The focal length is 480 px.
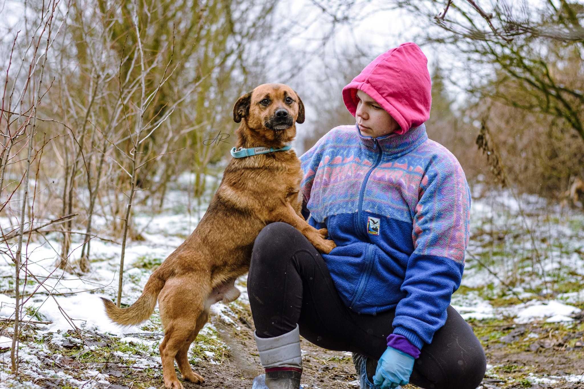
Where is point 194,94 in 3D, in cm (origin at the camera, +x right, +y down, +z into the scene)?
(-182, -187, 908)

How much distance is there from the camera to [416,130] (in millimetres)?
2584

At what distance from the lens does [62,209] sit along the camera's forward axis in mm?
5086

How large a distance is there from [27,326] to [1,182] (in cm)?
107

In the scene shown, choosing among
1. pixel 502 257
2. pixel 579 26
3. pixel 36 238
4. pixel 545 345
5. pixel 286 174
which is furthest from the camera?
pixel 502 257

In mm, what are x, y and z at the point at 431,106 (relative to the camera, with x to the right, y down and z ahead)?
(767, -486, 2676)

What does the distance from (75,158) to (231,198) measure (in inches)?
89.7

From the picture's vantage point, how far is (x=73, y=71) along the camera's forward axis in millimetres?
5043

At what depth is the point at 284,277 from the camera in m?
2.41

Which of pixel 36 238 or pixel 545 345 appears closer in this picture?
pixel 545 345

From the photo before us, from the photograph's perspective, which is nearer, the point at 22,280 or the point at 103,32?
the point at 22,280

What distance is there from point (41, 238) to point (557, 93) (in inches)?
290

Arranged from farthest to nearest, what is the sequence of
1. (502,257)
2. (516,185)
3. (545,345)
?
(516,185) > (502,257) > (545,345)

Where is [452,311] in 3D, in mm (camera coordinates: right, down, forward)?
(827, 603, 2506)

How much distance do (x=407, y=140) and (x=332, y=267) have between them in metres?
0.78

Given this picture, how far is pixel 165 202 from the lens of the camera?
10453mm

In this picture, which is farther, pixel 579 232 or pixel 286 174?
pixel 579 232

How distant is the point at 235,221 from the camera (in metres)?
2.95

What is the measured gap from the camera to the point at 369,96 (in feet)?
8.31

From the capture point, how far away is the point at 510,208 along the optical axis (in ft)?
30.2

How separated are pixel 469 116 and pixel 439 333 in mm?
8013

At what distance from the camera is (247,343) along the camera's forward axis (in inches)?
149

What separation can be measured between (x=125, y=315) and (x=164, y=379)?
415mm
